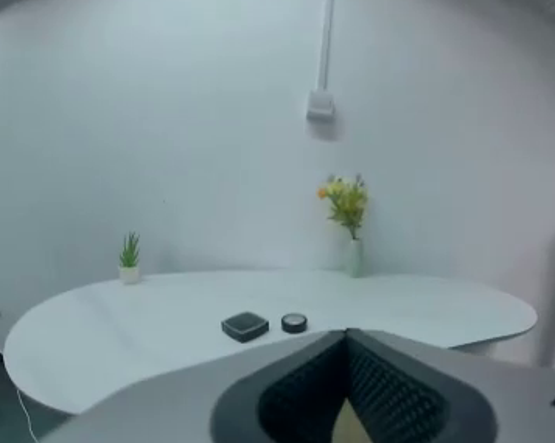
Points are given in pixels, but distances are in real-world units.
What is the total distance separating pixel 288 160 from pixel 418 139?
0.496 m

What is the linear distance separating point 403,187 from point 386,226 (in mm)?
160

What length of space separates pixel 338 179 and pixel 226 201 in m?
0.388

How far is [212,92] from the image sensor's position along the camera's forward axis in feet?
2.607

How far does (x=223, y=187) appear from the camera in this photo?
82.3 cm

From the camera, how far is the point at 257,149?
31.46 inches

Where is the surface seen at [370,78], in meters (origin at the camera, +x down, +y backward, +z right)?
(-0.535, -0.732, 0.318)

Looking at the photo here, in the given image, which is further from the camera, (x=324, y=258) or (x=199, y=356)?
(x=324, y=258)

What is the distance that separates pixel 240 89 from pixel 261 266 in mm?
630

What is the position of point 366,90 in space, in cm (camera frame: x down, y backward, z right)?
(-48.1, -73.9, 30.0)

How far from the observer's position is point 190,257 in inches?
33.99

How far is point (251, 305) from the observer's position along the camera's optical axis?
525 millimetres

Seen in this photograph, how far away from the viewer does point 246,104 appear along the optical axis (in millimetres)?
787

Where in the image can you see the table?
(140, 327)

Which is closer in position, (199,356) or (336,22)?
(199,356)

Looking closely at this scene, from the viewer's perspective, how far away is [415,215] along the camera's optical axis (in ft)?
2.509

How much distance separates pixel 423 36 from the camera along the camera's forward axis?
0.682 m
